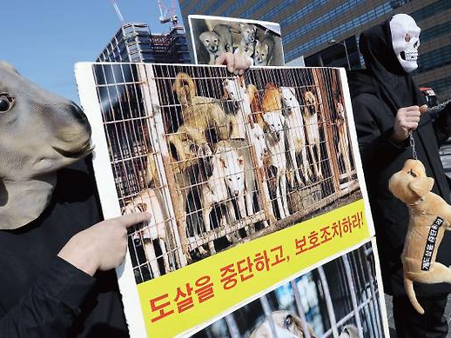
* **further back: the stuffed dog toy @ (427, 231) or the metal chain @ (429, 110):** the metal chain
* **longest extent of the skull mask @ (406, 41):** 24 centimetres
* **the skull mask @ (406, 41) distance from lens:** 168 centimetres
